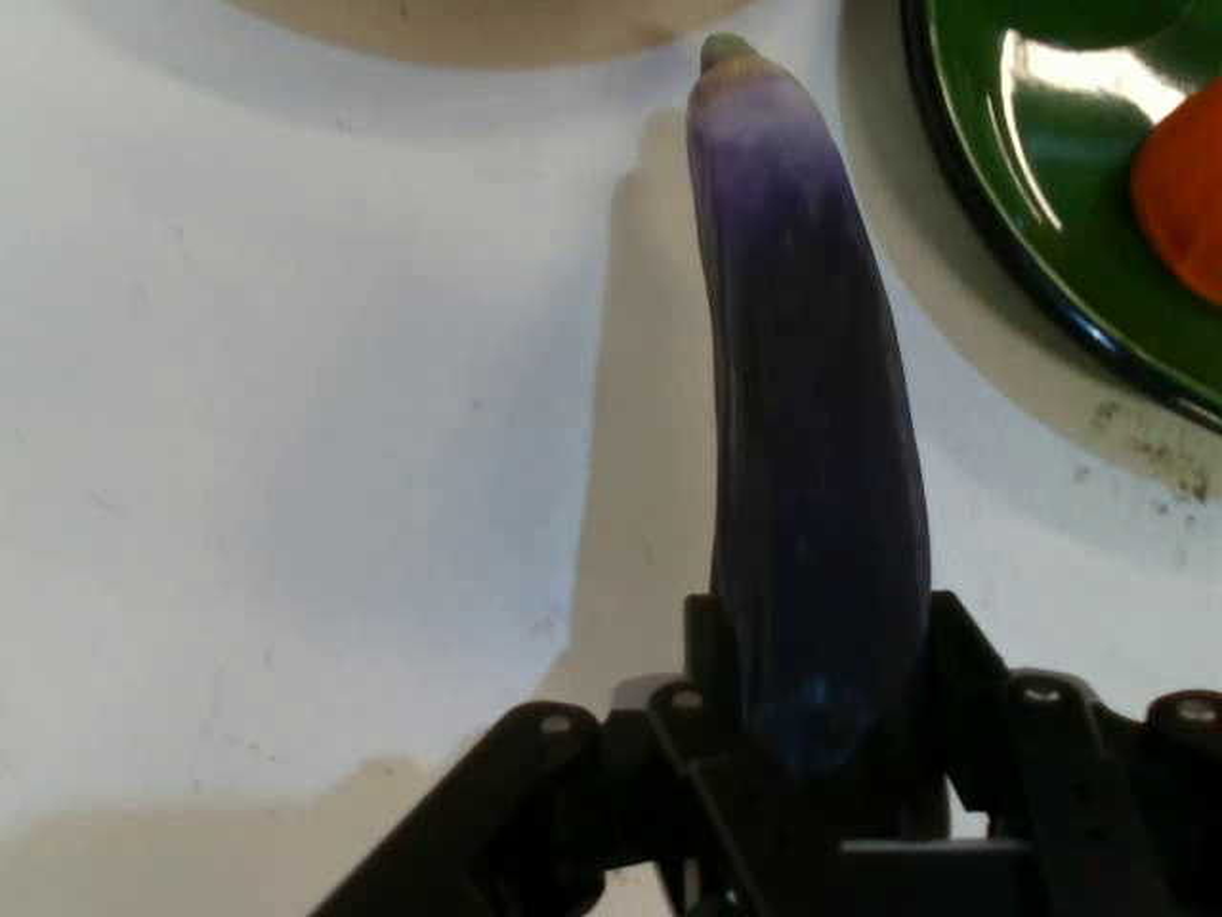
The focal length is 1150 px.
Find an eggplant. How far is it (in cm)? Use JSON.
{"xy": [821, 553], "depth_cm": 16.2}
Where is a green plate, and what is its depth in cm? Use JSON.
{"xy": [1041, 94], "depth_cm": 30.8}
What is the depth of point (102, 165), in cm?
28.0
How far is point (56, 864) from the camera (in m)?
0.243
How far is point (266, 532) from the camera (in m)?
0.264
